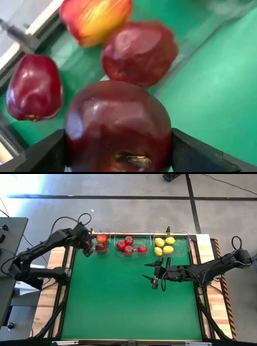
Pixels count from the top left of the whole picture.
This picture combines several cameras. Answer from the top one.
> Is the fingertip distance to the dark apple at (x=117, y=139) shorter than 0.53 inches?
no
